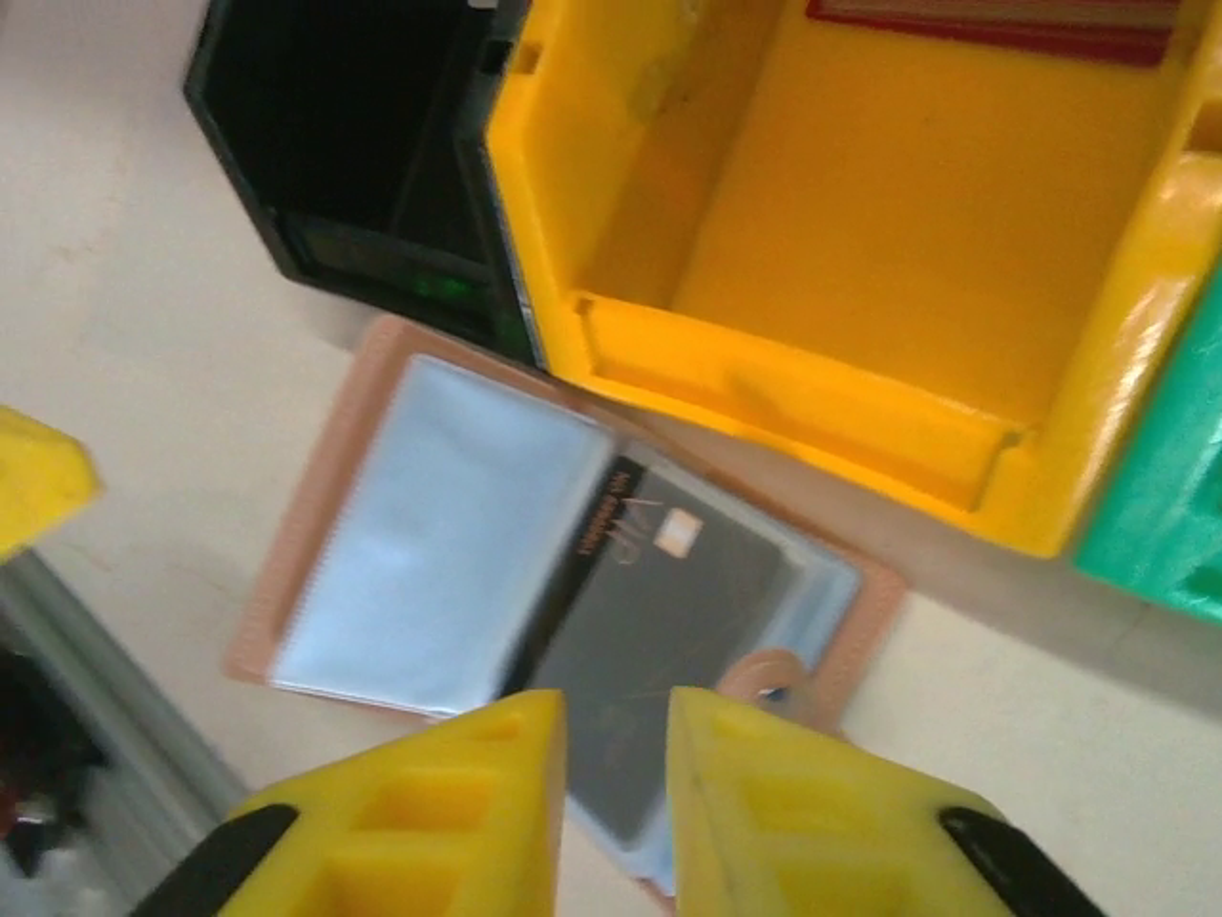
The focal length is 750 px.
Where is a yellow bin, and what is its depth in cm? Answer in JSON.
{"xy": [905, 262], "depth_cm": 18.1}
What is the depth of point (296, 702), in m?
0.271
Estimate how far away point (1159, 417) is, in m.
0.105
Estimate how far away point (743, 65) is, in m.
0.196
